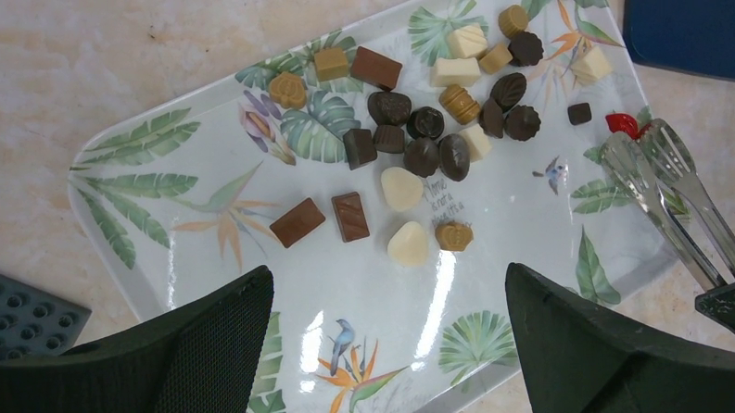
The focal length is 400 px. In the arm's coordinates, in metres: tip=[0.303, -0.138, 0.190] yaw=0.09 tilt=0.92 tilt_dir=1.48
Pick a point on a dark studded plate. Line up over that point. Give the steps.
Dark studded plate: at (27, 316)
Where the gripper would land: (337, 253)
Gap right in the picture ≈ -0.207 m
Gap up in the picture ≈ -0.042 m
Picture right, in the arm's axes = (cos(yaw), sin(yaw)) = (cos(0.09), sin(0.09)) = (0.996, 0.090)
Picture up, in the arm's axes = (-sin(yaw), cos(yaw)) = (-0.090, 0.996)
Move = gap right × picture right + gap up × picture up = -0.207 × (0.996, 0.090) + (-0.042) × (-0.090, 0.996) = (-0.202, -0.060) m
Target = tip + move = (0.303, -0.138) + (-0.202, -0.060) = (0.101, -0.198) m
Distance to move = √((-0.202)² + (-0.060)²) = 0.211 m
Lined up to begin with (within 0.02 m)? 0.211 ≥ 0.02, so no
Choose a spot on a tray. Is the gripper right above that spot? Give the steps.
Tray: at (130, 241)
Where the gripper would land: (337, 253)
Gap right in the picture ≈ -0.147 m
Gap up in the picture ≈ 0.009 m
Picture right, in the arm's axes = (cos(yaw), sin(yaw)) = (cos(0.09), sin(0.09)) = (0.996, 0.090)
Picture up, in the arm's axes = (-sin(yaw), cos(yaw)) = (-0.090, 0.996)
Move = gap right × picture right + gap up × picture up = -0.147 × (0.996, 0.090) + 0.009 × (-0.090, 0.996) = (-0.147, -0.004) m
Target = tip + move = (0.303, -0.138) + (-0.147, -0.004) = (0.156, -0.142) m
Distance to move = √((-0.147)² + (-0.004)²) = 0.147 m
Lined up (within 0.02 m)? 0.147 ≥ 0.02, so no
